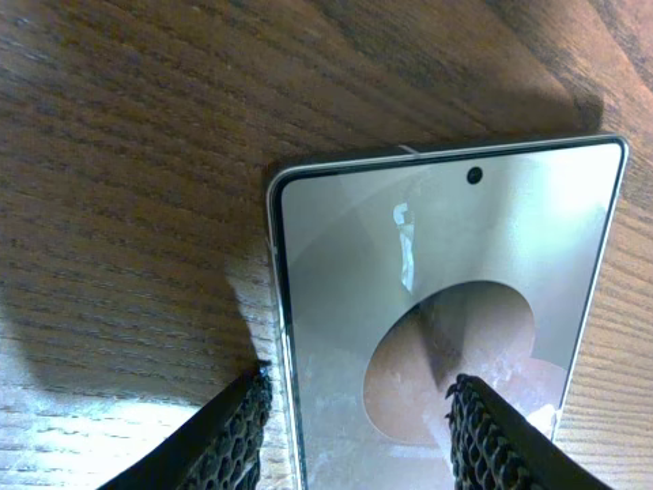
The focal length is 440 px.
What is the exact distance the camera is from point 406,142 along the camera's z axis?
0.085 meters

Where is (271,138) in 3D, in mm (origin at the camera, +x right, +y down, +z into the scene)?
(-9, -18, 77)

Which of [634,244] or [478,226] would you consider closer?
[478,226]

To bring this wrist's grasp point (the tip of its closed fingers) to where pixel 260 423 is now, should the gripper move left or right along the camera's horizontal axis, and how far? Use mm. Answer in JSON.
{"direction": "left", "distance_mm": 20}

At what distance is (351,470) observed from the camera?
108 mm

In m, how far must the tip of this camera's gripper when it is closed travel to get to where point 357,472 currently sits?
0.027

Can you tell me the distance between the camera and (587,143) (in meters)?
0.086

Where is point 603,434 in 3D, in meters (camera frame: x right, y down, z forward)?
(0.105, 0.072, 0.159)

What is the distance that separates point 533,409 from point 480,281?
0.167 feet

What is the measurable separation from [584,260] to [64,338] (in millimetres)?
108

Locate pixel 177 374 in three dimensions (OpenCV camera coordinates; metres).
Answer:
(-0.029, 0.026, 0.089)

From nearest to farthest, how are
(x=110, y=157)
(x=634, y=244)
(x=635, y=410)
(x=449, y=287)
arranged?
(x=110, y=157)
(x=449, y=287)
(x=634, y=244)
(x=635, y=410)

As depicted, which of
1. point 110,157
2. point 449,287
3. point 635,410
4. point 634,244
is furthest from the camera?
point 635,410

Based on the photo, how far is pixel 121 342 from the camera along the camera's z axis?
83mm

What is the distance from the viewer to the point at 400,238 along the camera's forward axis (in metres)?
0.084

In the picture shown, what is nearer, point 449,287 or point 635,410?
point 449,287

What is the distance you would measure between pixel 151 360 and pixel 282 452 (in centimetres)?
4.1

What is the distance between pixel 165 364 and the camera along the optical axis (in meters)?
0.087

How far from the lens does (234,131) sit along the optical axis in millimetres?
74

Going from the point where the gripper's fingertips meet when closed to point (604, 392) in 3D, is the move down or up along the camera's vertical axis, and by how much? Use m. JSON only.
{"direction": "down", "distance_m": 0.018}

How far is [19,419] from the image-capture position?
3.24 inches

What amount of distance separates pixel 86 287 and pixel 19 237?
0.012 metres

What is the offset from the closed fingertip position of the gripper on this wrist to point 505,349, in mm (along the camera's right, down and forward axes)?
(38, -8, 10)

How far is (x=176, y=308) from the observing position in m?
0.084

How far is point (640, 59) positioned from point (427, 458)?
0.361ft
